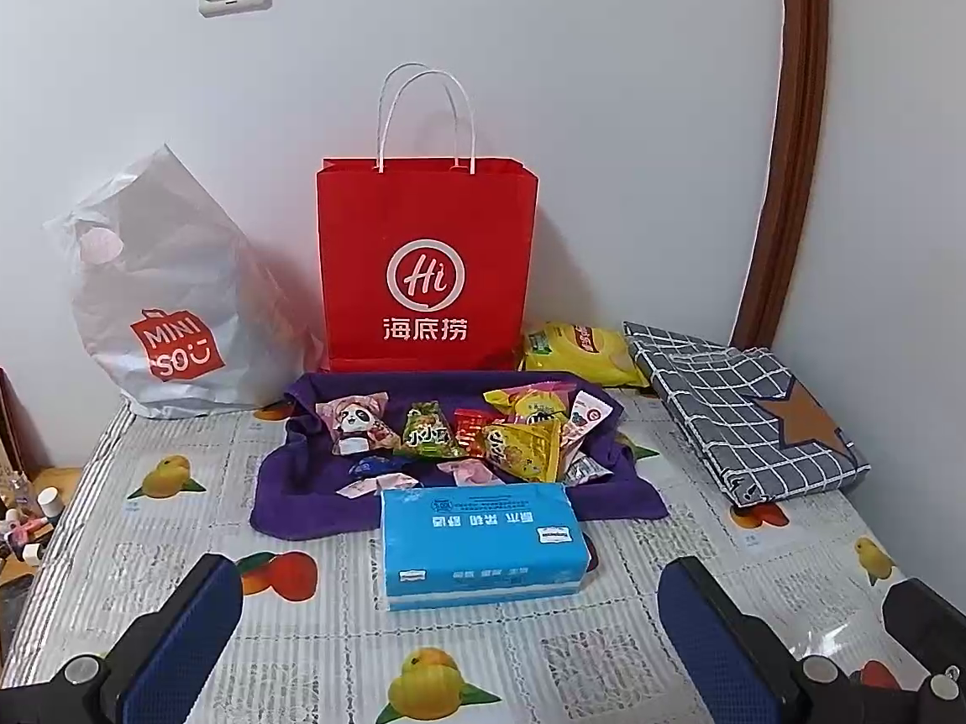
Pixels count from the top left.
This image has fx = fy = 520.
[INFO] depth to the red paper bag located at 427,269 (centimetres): 54.5
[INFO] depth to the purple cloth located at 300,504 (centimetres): 43.1
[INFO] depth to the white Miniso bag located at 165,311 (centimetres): 47.3
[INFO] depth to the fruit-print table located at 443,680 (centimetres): 33.9
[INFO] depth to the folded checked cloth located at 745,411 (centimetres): 61.6
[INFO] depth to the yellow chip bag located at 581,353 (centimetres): 66.4
